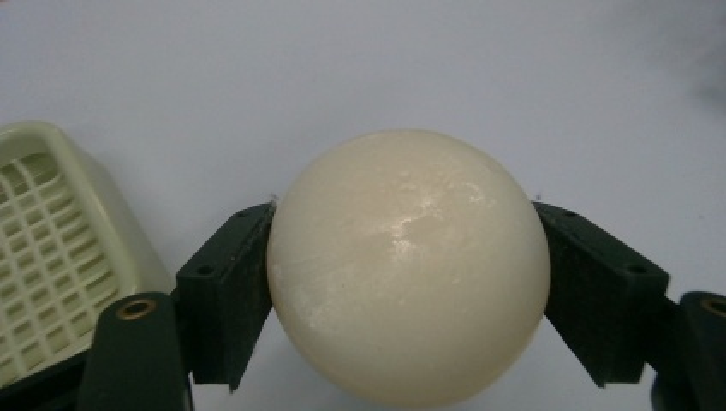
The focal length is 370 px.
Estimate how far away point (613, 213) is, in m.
0.188
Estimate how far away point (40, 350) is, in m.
0.136
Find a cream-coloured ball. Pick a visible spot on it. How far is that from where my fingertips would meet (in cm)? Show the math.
Where the fingertips would meet: at (394, 230), depth ≈ 11.4 cm
Cream-coloured ball: at (410, 257), depth ≈ 7.2 cm
Forward = object depth − fingertip depth = 7.2 − 11.4 = -4.2 cm
Right of the fingertips ≈ -0.1 cm
Down from the fingertips ≈ 0.3 cm
Total distance = √(forward² + right² + down²) = √((-4.2)² + (-0.1)² + 0.3²) = 4.2 cm
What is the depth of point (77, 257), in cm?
15.4
